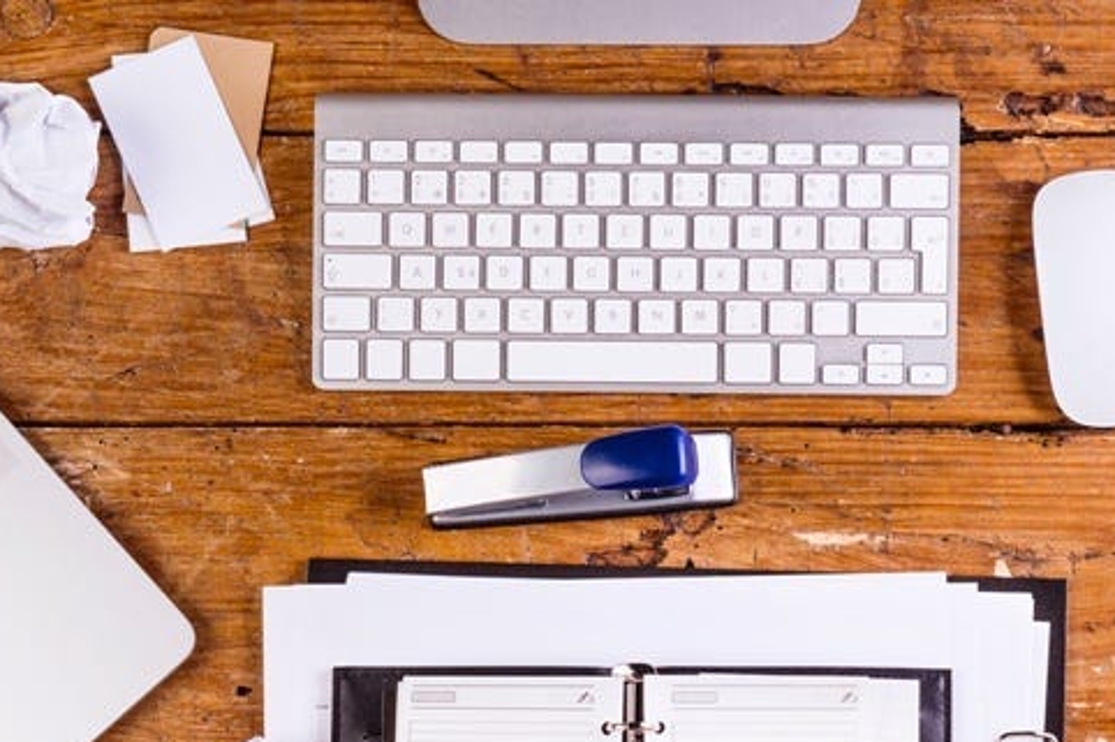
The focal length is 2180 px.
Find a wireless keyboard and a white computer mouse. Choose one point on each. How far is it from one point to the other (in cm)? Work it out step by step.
Wireless keyboard: at (637, 243), depth: about 95.4 cm
White computer mouse: at (1106, 297), depth: about 94.7 cm
Offset in the image plane: about 20.5 cm
Depth offset = 95.4 - 94.7 = 0.7 cm
Distance = sqrt(offset in the image plane^2 + depth offset^2) = sqrt(20.5^2 + 0.7^2) = 20.5 cm
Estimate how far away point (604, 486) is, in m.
0.936
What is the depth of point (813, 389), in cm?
95.6
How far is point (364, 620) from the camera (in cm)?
96.9
